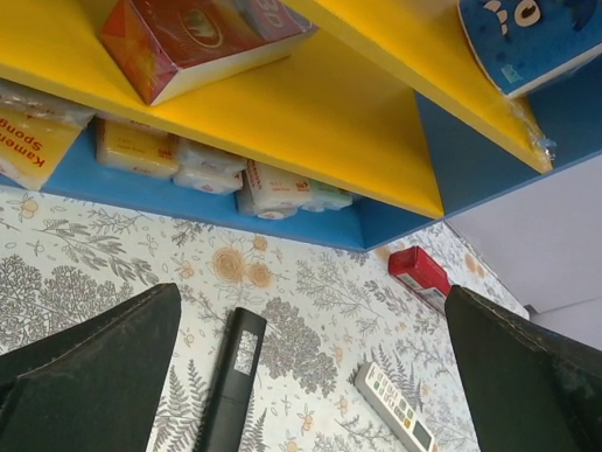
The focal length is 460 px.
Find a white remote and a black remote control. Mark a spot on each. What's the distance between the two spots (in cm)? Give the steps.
White remote: at (375, 384), depth ≈ 55.9 cm
Black remote control: at (218, 437), depth ≈ 40.0 cm
Difference in the image plane ≈ 15.7 cm
Depth difference = 55.9 - 40.0 = 15.9 cm
Straight-line distance = √(difference in the image plane² + depth difference²) = √(15.7² + 15.9²) = 22.3 cm
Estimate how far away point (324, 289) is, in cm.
58.2
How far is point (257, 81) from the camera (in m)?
0.395
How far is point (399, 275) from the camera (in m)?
0.691
